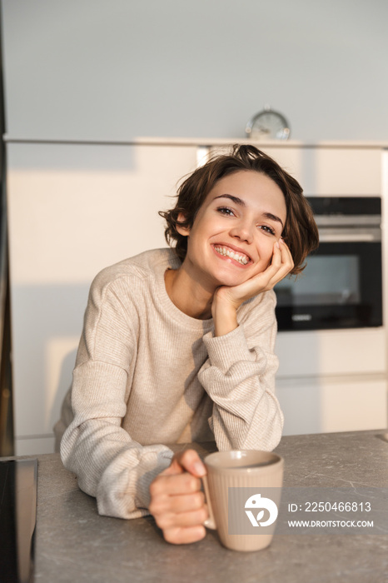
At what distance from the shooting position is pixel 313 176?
2.65 metres

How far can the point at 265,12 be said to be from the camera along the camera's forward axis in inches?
118

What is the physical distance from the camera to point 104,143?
247 cm

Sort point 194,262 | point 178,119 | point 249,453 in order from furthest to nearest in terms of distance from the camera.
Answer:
point 178,119, point 194,262, point 249,453

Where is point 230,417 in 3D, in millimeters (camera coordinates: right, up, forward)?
(69, -242, 1101)

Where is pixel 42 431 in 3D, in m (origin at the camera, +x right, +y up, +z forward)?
(-0.63, -0.58, 2.40)

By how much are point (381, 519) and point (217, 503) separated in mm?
233

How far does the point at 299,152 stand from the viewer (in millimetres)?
2633

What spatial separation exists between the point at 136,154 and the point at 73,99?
0.45 m

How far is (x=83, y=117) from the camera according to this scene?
8.71 ft

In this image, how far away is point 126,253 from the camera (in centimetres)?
249

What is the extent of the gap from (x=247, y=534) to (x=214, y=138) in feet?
7.59

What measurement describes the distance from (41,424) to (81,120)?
1372mm

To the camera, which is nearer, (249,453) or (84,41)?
(249,453)

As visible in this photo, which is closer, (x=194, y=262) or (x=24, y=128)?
(x=194, y=262)

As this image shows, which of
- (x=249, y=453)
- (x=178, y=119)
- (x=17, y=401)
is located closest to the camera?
(x=249, y=453)

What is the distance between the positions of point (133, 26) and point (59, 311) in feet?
4.79

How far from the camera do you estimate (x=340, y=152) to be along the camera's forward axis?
2674 millimetres

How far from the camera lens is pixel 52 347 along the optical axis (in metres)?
2.41

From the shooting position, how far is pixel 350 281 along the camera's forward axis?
9.00ft

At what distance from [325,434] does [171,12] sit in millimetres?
2407

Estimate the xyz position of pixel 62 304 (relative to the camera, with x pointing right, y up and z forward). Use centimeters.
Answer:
(-55, -5, 243)

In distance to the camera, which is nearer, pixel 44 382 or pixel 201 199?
pixel 201 199
